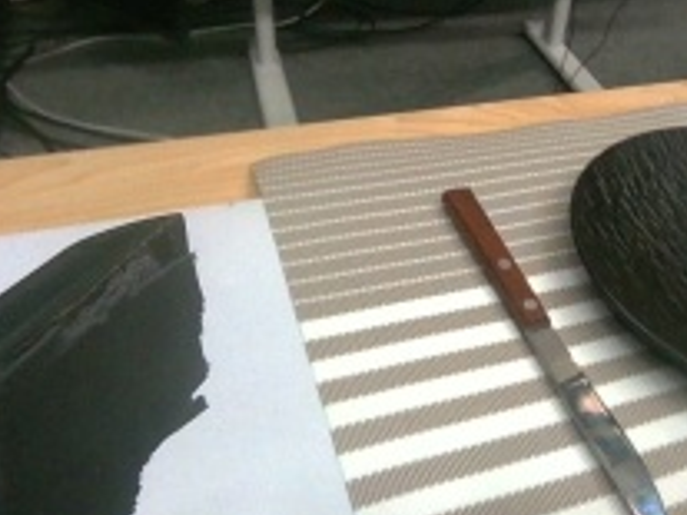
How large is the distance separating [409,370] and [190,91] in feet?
5.20

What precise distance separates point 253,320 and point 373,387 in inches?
2.46

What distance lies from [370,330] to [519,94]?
155.9 centimetres

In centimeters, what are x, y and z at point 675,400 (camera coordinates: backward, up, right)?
(-27.9, -5.9, 13.6)

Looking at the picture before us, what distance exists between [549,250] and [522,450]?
0.387 feet

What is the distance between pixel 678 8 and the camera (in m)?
2.14

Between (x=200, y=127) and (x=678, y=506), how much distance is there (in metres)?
1.51

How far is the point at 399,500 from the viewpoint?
0.26m

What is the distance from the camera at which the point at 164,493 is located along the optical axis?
10.38 inches

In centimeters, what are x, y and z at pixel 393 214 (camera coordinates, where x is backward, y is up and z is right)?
(-37.4, 2.2, 2.7)

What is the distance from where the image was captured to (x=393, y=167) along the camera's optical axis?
407mm

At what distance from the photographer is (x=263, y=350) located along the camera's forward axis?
308 millimetres

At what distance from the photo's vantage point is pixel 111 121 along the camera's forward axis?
1.67m

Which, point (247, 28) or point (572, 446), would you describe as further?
point (247, 28)

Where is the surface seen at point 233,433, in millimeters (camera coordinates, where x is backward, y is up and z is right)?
(-280, -64, -38)

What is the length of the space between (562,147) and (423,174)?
0.09 metres

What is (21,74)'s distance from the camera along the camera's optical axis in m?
1.82

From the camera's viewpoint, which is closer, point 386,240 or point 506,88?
point 386,240

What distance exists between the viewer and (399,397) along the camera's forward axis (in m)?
0.29

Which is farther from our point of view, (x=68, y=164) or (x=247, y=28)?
(x=247, y=28)

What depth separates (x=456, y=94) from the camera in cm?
175.0

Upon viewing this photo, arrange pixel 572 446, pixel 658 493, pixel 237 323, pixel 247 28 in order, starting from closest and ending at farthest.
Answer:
pixel 658 493 < pixel 572 446 < pixel 237 323 < pixel 247 28

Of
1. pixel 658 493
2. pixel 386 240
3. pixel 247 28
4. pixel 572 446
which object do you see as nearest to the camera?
pixel 658 493
